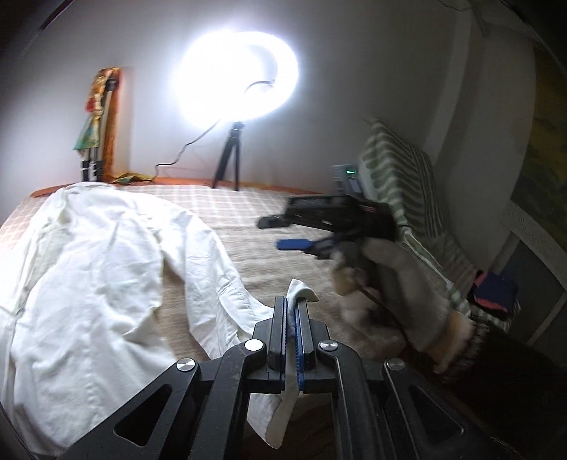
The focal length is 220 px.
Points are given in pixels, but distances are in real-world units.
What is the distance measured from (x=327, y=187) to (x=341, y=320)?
26.27 inches

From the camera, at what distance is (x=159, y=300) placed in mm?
227

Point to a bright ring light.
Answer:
(237,74)

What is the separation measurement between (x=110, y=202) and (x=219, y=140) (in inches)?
13.64

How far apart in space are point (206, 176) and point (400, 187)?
2.276ft

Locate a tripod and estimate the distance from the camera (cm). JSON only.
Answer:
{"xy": [224, 158], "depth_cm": 54.5}

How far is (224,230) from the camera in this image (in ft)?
1.315

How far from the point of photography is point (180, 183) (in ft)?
1.724

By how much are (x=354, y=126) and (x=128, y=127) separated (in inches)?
30.23

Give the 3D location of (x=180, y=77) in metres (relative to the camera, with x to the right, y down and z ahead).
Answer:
(-0.271, -0.433, 0.384)

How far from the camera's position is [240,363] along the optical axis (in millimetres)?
65

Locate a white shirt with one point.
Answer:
(92, 283)

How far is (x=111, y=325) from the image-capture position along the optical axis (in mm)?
157

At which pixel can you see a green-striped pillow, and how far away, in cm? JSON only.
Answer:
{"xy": [400, 177], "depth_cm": 73.9}

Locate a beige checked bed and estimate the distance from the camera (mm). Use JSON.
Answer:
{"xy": [269, 255], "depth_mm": 379}

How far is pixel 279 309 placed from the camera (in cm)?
10.8

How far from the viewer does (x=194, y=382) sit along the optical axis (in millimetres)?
55

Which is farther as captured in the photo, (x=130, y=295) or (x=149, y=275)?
(x=149, y=275)

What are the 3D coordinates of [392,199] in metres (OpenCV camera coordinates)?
(0.410, -0.176, 0.750)

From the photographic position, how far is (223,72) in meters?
0.410

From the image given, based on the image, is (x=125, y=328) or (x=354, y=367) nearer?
(x=354, y=367)

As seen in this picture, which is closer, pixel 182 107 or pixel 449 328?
pixel 449 328
